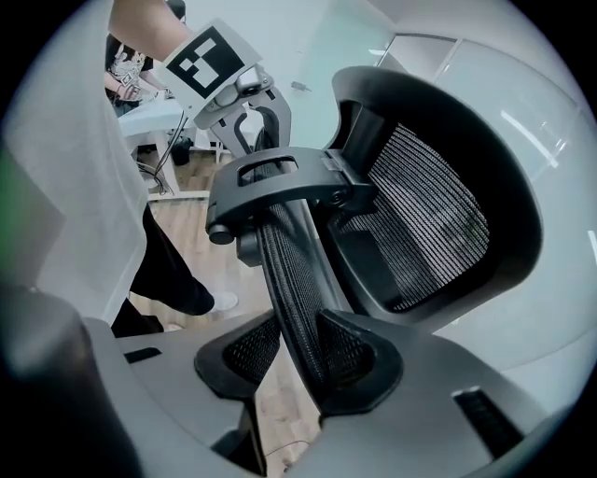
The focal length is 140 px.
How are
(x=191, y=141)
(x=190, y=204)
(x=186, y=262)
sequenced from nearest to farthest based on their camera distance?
1. (x=186, y=262)
2. (x=190, y=204)
3. (x=191, y=141)

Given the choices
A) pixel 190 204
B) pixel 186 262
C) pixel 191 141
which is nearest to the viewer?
pixel 186 262

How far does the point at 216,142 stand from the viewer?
3.837 feet

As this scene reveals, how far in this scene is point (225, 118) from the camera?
0.127m

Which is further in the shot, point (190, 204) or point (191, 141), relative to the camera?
point (191, 141)

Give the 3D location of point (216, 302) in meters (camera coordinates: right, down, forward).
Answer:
(-0.486, 0.381, 0.714)

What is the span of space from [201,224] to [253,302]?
2.196ft

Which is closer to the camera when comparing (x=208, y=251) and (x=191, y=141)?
(x=208, y=251)

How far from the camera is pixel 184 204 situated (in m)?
0.933

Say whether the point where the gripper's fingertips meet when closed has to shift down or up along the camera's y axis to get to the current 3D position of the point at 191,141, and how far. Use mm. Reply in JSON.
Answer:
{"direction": "up", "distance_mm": 1078}

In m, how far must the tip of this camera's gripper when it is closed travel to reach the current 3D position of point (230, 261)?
0.888

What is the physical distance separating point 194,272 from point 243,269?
1.035 feet

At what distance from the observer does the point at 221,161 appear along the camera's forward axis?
1.363 meters

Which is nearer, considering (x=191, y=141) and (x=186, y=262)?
(x=186, y=262)

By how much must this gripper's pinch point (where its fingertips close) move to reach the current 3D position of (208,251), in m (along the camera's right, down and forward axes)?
(-0.599, 0.044, 0.732)

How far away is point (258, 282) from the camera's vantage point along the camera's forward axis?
0.867 metres

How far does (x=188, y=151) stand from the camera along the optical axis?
1137 mm

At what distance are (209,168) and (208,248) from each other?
3.165ft

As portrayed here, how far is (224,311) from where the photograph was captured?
2.318 ft

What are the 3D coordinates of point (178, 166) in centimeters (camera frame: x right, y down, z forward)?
(-130.3, -75.8, 114.3)

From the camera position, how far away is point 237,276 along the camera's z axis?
0.834 meters

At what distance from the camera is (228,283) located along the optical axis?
0.793m

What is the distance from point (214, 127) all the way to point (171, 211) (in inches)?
45.68

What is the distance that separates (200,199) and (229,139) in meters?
1.154

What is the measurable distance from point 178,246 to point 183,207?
353mm

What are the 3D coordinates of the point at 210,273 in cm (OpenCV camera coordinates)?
(-55.7, 22.5, 77.9)
